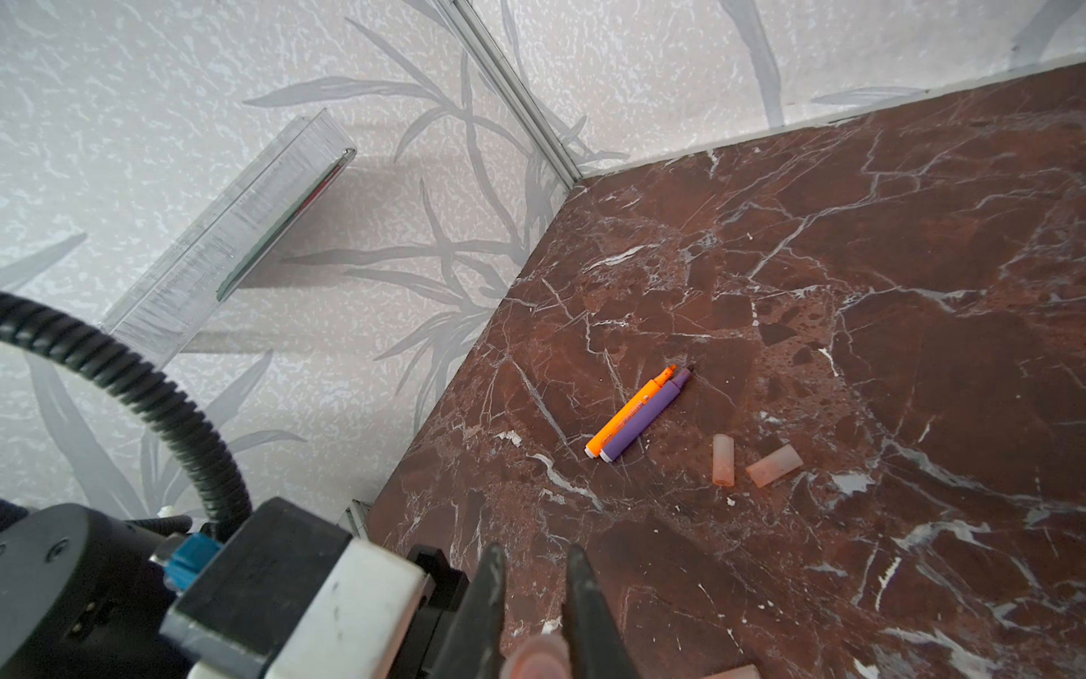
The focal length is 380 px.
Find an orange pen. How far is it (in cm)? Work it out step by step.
Location: (642, 397)
Edge pixels: (587, 455), (672, 365)
Span in pixels = √((672 - 587)² + (455 - 365)²) = 124 px
Physical span ≈ 12.2 cm
Depth = focal length × physical span / span in pixels = 380 × 12.2 / 124 = 37.4 cm
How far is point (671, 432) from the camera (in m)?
0.36
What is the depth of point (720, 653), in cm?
25.6
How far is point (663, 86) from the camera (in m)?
0.56
